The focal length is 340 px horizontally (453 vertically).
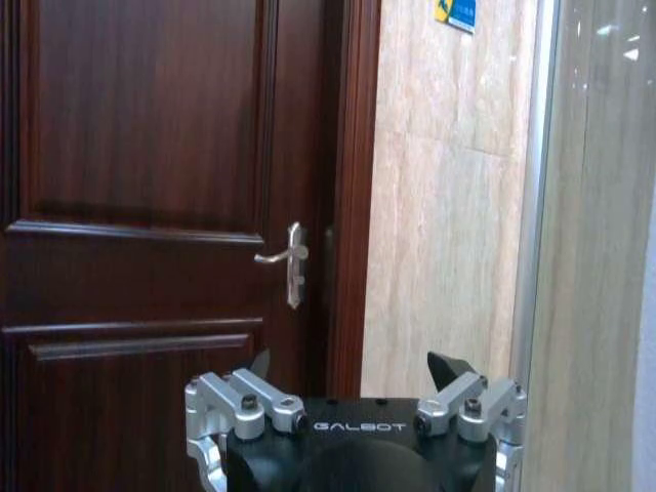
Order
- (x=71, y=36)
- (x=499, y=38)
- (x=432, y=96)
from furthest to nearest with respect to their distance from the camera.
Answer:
(x=499, y=38)
(x=432, y=96)
(x=71, y=36)

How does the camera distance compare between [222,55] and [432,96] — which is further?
[432,96]

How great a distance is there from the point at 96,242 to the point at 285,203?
36.7 cm

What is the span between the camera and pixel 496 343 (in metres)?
0.906

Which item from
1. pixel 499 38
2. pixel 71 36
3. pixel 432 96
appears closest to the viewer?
pixel 71 36

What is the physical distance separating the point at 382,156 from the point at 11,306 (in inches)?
28.69

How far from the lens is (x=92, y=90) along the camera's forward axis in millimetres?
607

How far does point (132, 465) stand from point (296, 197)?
53.4cm

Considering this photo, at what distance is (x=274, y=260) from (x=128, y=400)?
352mm

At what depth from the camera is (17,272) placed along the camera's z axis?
1.903 feet

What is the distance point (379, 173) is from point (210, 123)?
1.202 feet

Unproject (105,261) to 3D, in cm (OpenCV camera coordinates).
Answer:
(-43.3, 1.9, 62.6)

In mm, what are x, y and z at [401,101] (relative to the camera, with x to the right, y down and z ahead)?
(153, -249, 754)

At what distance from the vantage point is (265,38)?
28.22 inches

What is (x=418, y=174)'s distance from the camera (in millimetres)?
780

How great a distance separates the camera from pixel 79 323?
0.615m

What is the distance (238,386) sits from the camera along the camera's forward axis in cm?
15.4

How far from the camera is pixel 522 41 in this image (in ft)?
2.937

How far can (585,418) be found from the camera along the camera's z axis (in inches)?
31.92

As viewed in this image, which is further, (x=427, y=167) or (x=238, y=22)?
(x=427, y=167)

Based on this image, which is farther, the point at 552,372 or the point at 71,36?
the point at 552,372

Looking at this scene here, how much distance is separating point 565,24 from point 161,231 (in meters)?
1.071

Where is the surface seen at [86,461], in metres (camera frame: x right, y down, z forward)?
(-0.475, 0.307, 0.634)
